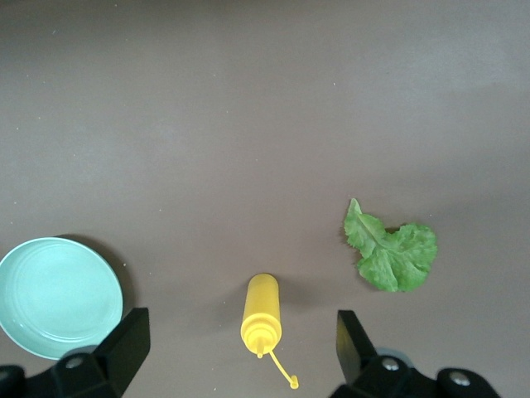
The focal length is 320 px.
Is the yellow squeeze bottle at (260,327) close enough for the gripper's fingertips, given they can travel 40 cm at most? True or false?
True.
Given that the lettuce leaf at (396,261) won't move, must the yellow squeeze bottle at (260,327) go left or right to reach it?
Right.
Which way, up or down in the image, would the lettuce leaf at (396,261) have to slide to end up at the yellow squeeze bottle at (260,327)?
Down.
